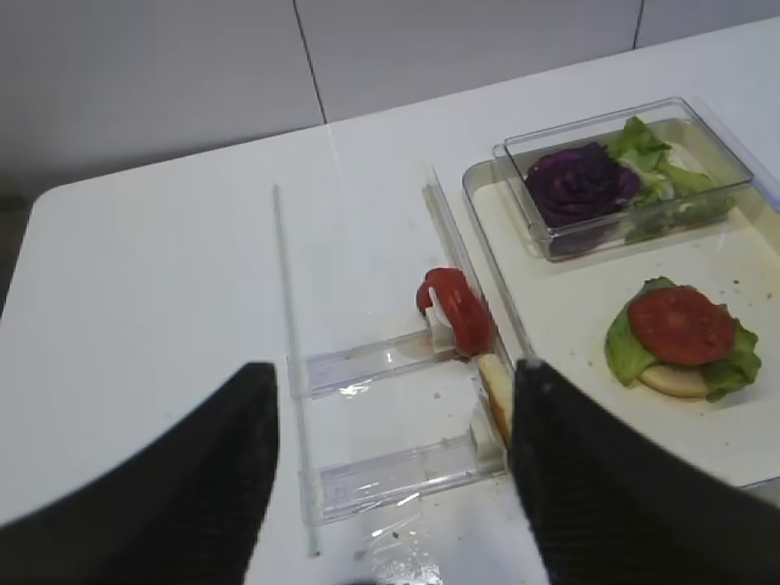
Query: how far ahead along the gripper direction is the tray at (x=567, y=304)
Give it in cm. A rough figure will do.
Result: 37
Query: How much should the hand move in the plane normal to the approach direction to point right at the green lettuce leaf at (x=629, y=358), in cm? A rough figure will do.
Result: 19 right / 17 down
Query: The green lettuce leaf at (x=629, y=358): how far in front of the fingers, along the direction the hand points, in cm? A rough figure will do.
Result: 30
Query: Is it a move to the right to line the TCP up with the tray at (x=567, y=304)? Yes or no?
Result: yes
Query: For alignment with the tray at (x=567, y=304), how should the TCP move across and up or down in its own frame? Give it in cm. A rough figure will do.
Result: 16 right / 15 down
